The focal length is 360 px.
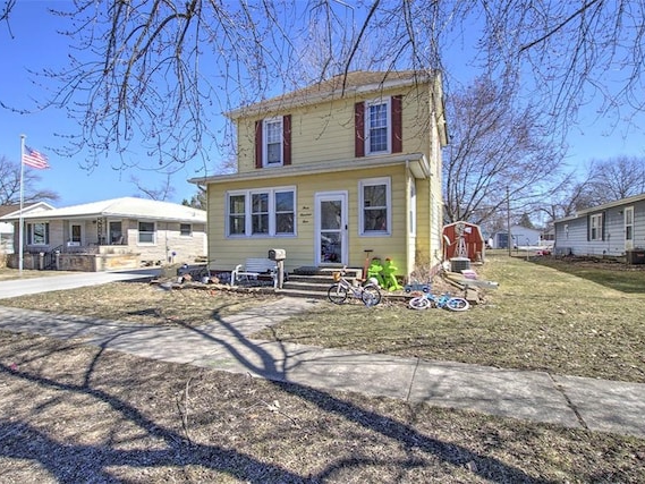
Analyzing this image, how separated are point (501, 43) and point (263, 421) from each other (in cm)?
432

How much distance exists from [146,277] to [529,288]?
1358 cm

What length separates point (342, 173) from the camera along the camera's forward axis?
10.1 meters

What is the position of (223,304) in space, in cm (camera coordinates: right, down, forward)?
(-224, 141, 818)

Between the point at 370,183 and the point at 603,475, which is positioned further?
the point at 370,183

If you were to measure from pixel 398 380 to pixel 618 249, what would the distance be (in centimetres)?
2267

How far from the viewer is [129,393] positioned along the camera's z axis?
3.40m

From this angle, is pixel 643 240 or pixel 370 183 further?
pixel 643 240

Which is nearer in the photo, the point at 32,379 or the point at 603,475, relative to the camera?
the point at 603,475

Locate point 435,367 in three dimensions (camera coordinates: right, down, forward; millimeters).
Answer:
(1224, 1361, 3978)

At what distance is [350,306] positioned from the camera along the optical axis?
7.69 meters

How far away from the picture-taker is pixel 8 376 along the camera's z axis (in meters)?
3.94

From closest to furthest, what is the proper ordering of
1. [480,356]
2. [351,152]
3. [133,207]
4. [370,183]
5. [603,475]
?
[603,475] < [480,356] < [370,183] < [351,152] < [133,207]

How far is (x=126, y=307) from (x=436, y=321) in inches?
254

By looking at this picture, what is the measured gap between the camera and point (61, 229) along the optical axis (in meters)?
20.9

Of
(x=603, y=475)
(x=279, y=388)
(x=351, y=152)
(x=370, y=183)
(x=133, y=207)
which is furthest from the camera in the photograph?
(x=133, y=207)

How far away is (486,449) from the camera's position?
2.47 metres

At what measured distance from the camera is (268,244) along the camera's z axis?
11.0 metres

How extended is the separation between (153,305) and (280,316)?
331 cm

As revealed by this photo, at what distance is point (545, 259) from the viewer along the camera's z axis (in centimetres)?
2657

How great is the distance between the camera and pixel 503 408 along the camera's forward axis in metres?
3.05

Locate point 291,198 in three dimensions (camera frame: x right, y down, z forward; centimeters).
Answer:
(-92, -128, 1081)

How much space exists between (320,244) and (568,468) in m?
8.46
